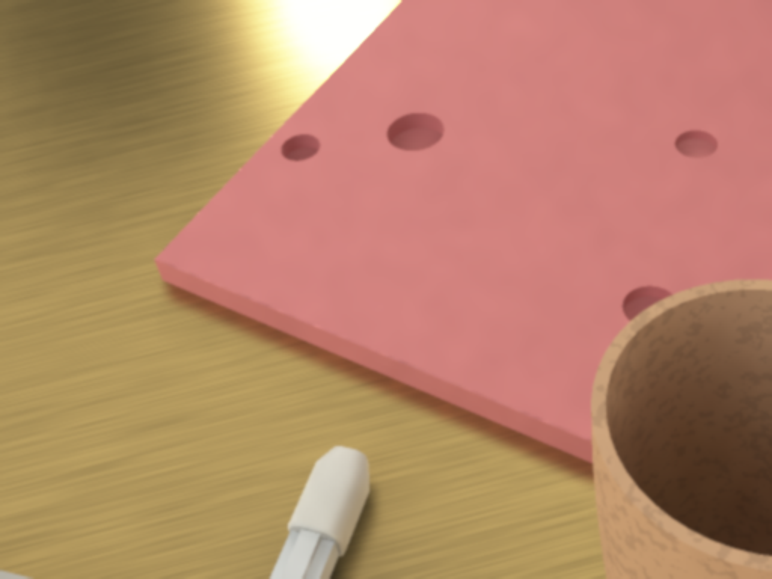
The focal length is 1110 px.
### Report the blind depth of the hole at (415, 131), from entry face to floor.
0.006 m.

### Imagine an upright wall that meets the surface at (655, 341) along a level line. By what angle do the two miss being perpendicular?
89 deg.

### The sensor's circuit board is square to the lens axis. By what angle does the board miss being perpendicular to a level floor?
48 deg.

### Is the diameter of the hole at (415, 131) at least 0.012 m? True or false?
True.

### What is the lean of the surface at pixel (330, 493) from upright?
88 deg.

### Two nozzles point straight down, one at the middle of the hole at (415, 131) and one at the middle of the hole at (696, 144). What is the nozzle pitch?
0.089 m.

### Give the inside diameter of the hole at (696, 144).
0.013 m.

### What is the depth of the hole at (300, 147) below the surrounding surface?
0.006 m.

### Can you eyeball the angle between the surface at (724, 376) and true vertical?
3 deg.

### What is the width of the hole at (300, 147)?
0.013 m.

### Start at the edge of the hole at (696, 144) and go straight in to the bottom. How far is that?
0.003 m.

